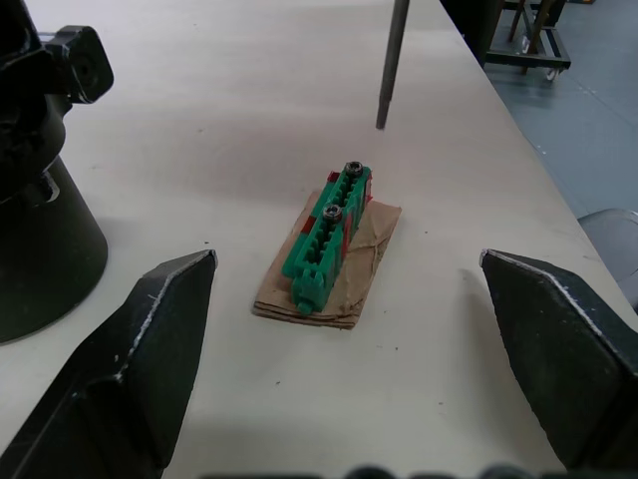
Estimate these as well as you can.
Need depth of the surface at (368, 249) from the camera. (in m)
Approximately 0.114 m.
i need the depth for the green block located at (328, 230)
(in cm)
About 10.7 cm.
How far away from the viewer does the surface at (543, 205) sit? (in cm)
I'd say 13.1 cm.
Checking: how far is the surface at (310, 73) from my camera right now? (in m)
Around 0.201 m.
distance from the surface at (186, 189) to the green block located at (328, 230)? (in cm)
Straight line: 5.9 cm.
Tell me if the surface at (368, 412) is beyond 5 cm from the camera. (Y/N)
Y
